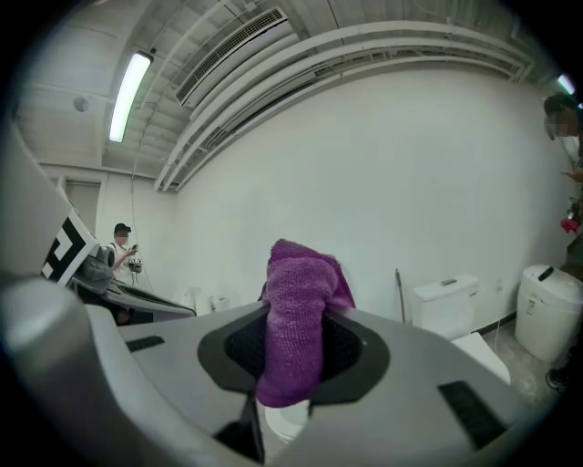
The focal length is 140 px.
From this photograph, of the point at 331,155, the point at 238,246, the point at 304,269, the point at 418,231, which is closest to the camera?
the point at 304,269

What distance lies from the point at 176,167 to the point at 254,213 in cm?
174.8

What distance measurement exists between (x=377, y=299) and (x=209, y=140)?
8.559 feet

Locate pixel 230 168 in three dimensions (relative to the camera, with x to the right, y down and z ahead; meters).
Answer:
(-0.831, -0.854, 1.591)

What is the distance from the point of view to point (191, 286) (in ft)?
7.018

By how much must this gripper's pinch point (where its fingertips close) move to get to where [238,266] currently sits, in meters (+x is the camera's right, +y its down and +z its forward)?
(-0.652, 0.328, 1.427)

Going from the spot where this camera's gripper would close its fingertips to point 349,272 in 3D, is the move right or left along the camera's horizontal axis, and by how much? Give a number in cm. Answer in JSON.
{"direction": "right", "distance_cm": 43.0}

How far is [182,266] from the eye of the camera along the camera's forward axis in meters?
2.289

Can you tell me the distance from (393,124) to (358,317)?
142.0 centimetres

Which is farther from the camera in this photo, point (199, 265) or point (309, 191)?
point (199, 265)

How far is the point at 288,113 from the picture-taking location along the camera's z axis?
1212 mm

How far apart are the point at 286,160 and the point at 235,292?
161.4 centimetres

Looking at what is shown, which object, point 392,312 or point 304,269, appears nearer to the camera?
point 304,269

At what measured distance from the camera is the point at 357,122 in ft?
3.046

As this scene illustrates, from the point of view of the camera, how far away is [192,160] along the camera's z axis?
6.486ft

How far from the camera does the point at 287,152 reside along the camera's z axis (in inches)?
48.16

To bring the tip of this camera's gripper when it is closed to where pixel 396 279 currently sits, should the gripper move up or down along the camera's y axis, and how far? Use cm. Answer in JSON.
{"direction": "down", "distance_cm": 27.6}

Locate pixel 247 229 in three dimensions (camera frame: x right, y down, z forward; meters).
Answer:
(-0.511, -0.054, 1.454)

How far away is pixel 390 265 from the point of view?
86.8cm

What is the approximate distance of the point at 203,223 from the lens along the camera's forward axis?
6.114 ft

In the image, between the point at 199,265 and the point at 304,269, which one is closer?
the point at 304,269

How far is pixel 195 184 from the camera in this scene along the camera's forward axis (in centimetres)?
201.7

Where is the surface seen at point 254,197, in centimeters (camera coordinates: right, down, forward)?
(-42.1, -39.0, 140.4)

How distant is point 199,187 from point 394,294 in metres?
2.843

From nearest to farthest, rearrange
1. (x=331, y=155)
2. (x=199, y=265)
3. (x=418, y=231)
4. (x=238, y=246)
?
(x=418, y=231) → (x=331, y=155) → (x=238, y=246) → (x=199, y=265)

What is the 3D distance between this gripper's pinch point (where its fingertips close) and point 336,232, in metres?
1.001

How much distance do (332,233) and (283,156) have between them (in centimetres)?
87.4
